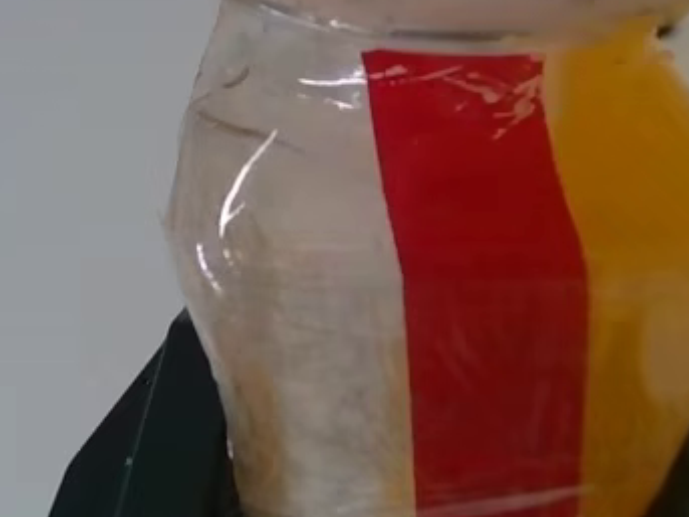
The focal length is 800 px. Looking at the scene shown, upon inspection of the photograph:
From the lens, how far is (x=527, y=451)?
0.208 ft

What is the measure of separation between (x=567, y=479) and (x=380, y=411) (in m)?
0.016

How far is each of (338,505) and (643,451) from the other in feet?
0.083

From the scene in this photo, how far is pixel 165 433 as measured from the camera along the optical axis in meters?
0.067

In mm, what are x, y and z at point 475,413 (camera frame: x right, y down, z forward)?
(10, 12, 62)

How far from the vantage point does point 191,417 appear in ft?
0.224

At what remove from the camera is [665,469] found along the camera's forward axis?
66 mm

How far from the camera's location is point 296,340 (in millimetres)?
63

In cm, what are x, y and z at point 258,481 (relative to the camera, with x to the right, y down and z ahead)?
(-0.7, 1.9, 6.9)

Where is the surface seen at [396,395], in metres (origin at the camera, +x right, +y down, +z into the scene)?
(0.004, 0.011, 0.062)

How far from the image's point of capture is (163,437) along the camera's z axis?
0.067 m

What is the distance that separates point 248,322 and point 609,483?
0.105 feet

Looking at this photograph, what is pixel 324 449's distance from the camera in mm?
66

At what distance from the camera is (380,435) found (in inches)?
2.52

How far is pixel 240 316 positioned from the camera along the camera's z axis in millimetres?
64
